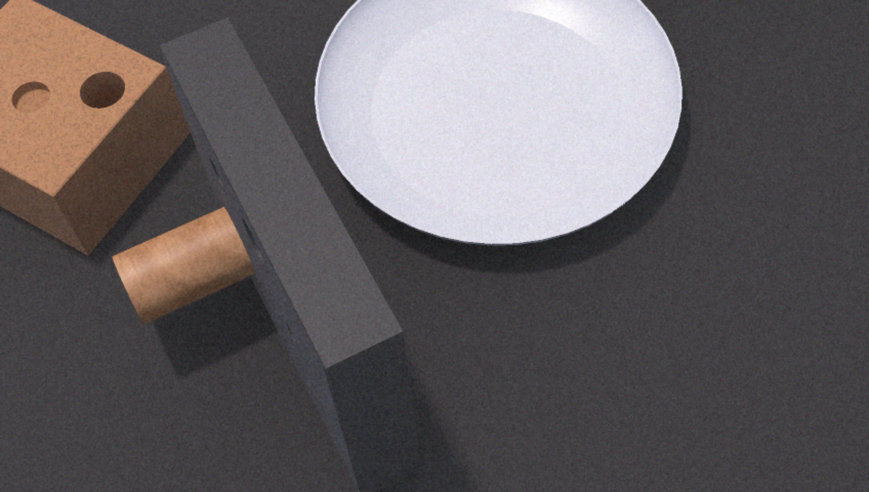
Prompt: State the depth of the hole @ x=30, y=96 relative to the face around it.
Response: 0.5 centimetres

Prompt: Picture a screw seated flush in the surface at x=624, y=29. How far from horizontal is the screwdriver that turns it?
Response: 57°

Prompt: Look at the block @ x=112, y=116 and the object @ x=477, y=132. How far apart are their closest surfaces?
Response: 5.4 centimetres

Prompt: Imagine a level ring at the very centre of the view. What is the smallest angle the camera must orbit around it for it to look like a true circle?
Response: 29°

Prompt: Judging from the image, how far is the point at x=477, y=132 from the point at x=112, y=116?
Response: 14.5 centimetres

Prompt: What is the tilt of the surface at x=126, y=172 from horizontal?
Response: 90°

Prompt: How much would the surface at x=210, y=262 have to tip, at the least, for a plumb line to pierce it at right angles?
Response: 45°

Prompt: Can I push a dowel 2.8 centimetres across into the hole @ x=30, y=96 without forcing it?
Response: no

